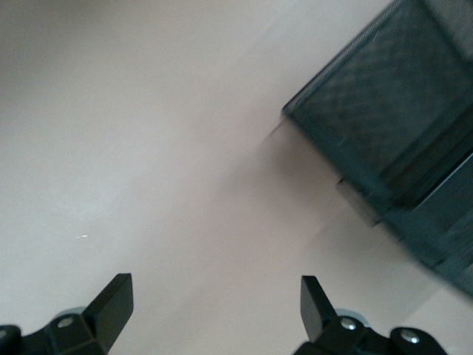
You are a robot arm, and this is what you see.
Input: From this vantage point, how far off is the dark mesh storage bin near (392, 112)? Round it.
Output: 41 cm.
